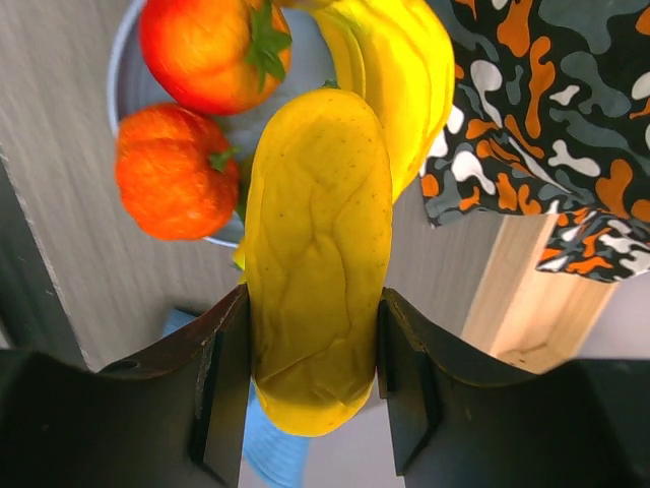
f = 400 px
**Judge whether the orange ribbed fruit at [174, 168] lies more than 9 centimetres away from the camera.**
Yes.

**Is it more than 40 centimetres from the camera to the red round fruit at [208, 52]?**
No.

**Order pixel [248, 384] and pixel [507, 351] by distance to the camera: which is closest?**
pixel [248, 384]

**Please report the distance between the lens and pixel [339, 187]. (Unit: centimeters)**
11.6

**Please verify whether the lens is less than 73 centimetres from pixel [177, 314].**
Yes.

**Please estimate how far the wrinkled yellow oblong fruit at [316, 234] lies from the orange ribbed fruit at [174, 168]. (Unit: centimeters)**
12.0

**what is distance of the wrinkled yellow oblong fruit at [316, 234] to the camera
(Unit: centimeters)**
11.6

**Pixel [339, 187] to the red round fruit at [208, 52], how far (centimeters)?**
11.3

